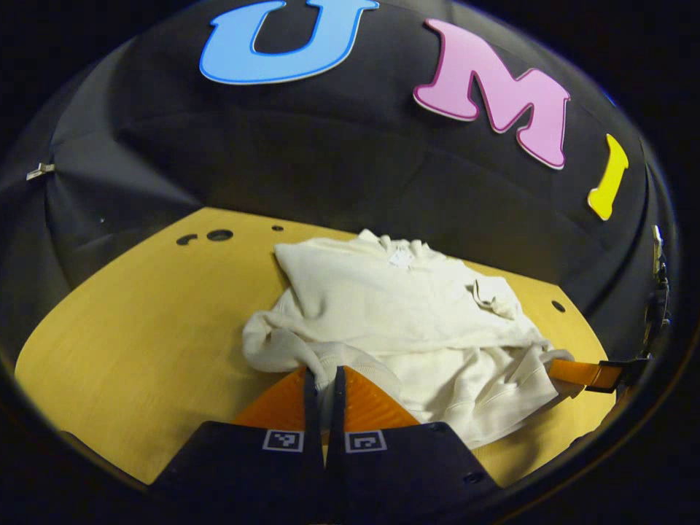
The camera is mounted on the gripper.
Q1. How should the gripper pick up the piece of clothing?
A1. Pinch a fold and lift gently

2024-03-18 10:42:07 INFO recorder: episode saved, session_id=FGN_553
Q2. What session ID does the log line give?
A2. The session ID is FGN_553.

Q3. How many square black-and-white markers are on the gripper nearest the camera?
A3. There are two square markers.

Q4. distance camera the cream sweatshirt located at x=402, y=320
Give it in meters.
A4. 0.264 meters

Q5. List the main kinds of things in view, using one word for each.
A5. Garment, table, letters, gripper, backdrop

